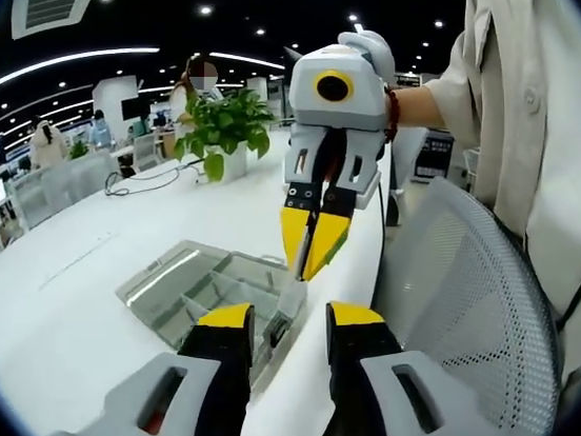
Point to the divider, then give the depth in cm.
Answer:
(291, 298), 14.5 cm

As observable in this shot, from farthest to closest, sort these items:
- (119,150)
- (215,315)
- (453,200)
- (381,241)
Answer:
(119,150) → (381,241) → (453,200) → (215,315)

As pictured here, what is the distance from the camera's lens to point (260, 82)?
4930 mm

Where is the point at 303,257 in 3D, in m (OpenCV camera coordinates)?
(0.009, 0.026, 0.145)

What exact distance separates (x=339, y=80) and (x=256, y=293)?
0.217m

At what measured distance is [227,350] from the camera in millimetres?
66

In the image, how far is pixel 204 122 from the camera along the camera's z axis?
24.78 inches

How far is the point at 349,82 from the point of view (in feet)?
0.424

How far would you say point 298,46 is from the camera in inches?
165.55

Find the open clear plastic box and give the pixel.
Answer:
(194, 284)

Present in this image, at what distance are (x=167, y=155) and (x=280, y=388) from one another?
433.7 centimetres

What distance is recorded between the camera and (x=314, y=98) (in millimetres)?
150

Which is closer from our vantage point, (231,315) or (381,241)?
(231,315)

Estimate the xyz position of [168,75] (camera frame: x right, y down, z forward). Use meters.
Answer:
(-3.262, -3.765, 4.364)

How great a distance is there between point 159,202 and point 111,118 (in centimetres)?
502.1

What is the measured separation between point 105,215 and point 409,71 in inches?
255.19

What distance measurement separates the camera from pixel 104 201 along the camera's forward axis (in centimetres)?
65.3

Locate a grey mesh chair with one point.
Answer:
[473, 292]

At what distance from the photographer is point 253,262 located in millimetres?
291

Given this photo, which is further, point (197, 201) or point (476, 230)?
point (197, 201)
